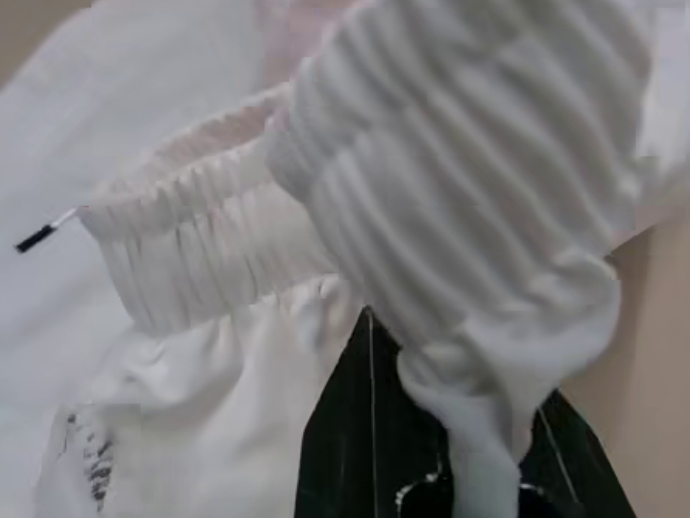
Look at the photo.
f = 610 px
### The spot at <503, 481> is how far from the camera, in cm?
The spot at <503, 481> sits about 5.9 centimeters away.

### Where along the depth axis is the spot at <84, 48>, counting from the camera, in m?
0.242 meters or so.

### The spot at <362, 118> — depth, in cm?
The depth is 6.2 centimeters.

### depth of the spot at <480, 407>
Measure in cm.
Estimated at 6.1 centimeters.

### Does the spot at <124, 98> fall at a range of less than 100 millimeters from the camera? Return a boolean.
False

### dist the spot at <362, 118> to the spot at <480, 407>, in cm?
Estimated: 3.2 centimeters.

